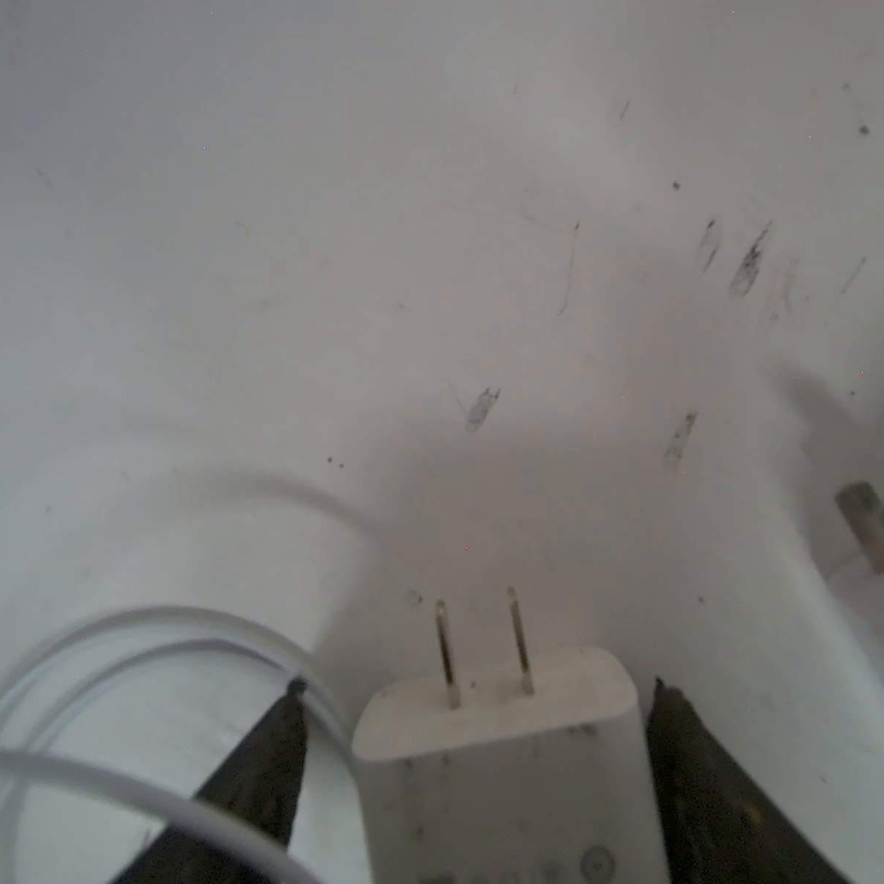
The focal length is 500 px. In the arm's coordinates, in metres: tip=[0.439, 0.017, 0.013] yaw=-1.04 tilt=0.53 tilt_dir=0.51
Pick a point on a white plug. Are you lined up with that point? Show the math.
White plug: pixel (496, 735)
Where the gripper would land: (468, 718)
Offset right in the picture ≈ 0.005 m
Offset up in the picture ≈ 0.008 m, ignoring height (the point only appears below the landing spot because of the viewpoint)
Picture right, in the arm's axes = (cos(yaw), sin(yaw)) = (cos(-1.04), sin(-1.04)) = (0.506, -0.862)
Picture up, in the arm's axes = (-sin(yaw), cos(yaw)) = (0.862, 0.506)
Move = offset right × picture right + offset up × picture up = 0.005 × (0.506, -0.862) + 0.008 × (0.862, 0.506) = (0.009, 0.000) m
New position = tip + move = (0.439, 0.017) + (0.009, 0.000) = (0.448, 0.017) m
Distance to move = √(0.009² + 0.000²) = 0.009 m
Lined up (within 0.02 m)? 0.009 < 0.02, so yes
